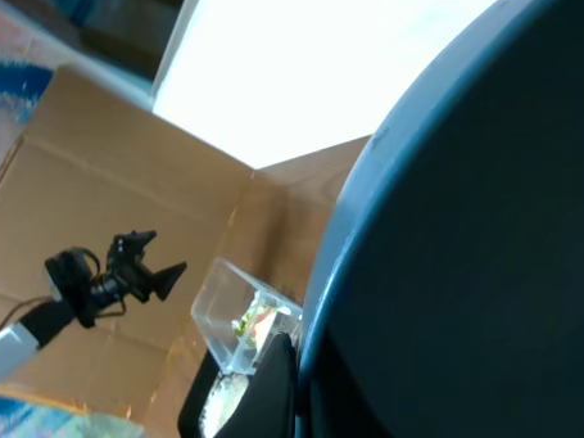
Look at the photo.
Question: Can you tell how far pixel (45, 57) is from the camera? Round it.
Answer: 108 centimetres

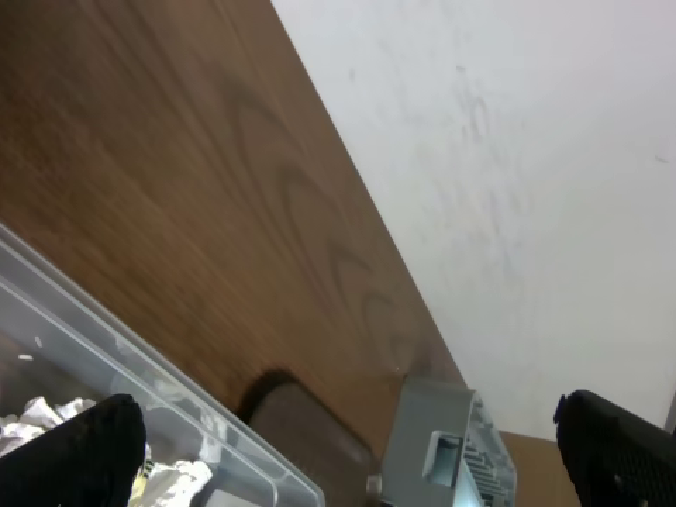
Question: Can you tell how far pixel (466, 410) is from the camera? Round it.
Answer: 60 centimetres

